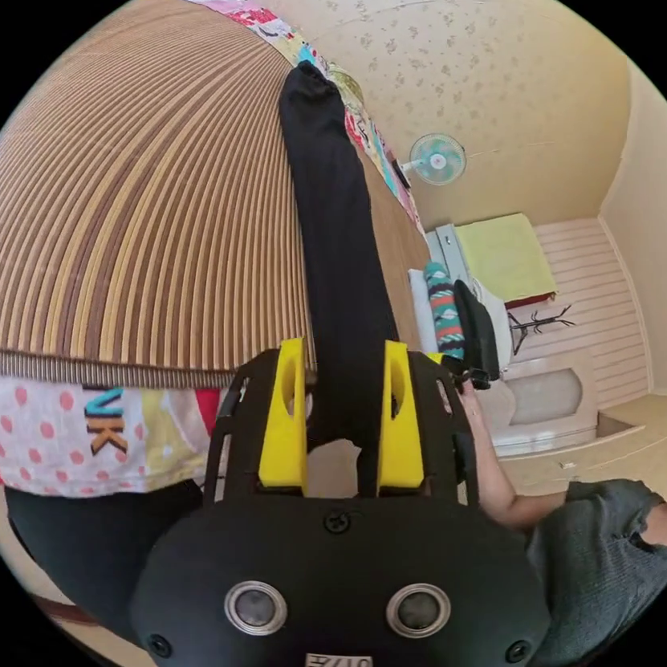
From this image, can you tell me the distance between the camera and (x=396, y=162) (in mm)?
1526

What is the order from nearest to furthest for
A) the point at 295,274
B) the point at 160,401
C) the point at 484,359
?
the point at 160,401, the point at 295,274, the point at 484,359

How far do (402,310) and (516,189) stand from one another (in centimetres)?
278.2

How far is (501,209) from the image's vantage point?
85.97 inches

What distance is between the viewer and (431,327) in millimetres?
834

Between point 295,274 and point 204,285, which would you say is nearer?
point 204,285

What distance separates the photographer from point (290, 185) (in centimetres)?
33.4

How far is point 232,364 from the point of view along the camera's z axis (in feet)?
0.70

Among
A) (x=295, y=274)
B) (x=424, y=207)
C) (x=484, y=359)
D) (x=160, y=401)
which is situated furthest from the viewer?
(x=424, y=207)

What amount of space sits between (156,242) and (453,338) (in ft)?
2.79

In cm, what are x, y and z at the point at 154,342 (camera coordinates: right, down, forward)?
(-14.7, 0.5, 15.3)

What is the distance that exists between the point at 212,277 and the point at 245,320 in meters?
0.06

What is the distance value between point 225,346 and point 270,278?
0.10m

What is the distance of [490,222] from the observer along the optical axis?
7.714 feet

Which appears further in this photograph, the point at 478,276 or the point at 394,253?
the point at 478,276

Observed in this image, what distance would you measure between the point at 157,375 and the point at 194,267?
0.354 feet

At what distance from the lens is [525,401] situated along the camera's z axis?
2209mm

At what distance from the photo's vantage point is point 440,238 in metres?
2.60

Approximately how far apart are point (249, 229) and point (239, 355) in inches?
6.09

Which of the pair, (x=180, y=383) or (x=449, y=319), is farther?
(x=449, y=319)

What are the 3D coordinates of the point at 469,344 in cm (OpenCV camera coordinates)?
(48.3, 3.5, 71.2)

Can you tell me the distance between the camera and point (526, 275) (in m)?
2.08

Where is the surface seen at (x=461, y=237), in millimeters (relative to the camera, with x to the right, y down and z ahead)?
(1658, -1296, 2546)
